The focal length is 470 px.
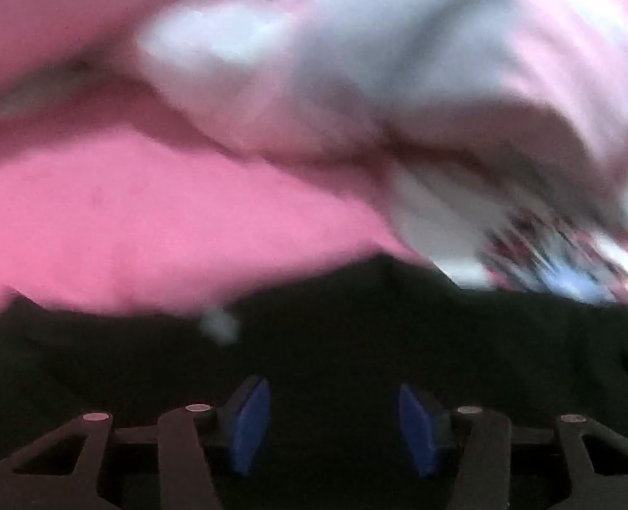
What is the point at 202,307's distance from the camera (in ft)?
0.714

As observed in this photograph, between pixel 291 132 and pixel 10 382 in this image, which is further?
pixel 291 132

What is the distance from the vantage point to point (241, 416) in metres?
0.108

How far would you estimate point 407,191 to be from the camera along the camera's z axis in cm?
29.5

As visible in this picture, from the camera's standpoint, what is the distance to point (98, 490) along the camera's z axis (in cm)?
6.8

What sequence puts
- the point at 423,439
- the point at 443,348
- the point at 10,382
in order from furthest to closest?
the point at 443,348
the point at 10,382
the point at 423,439

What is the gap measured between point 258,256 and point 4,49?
211mm

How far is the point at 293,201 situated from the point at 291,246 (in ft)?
0.117

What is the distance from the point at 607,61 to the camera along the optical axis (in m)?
0.175

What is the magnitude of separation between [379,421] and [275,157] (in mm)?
175

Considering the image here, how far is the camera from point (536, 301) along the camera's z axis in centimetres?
24.7

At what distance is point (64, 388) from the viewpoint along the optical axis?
17.6 centimetres

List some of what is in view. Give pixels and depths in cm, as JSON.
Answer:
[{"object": "black garment", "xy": [395, 350], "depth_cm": 21.4}, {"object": "pink flowered bed cover", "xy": [82, 223], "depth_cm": 24.2}]

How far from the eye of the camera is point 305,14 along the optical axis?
241mm

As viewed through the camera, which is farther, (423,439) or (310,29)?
(310,29)

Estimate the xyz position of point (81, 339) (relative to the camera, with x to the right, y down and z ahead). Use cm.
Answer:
(-10.5, 3.7, 19.2)

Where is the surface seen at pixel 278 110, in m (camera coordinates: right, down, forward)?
(-0.021, -0.084, 0.261)

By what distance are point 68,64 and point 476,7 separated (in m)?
0.301
